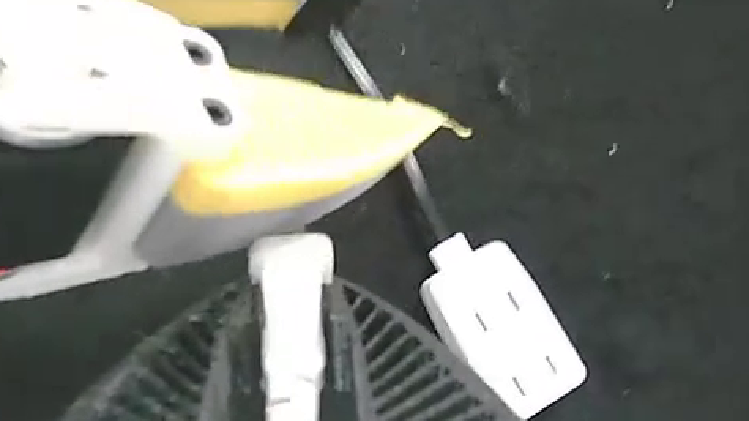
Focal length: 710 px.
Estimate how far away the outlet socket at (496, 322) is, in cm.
20.8
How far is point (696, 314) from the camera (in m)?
0.24
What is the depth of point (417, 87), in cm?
24.6
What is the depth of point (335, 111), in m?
0.14
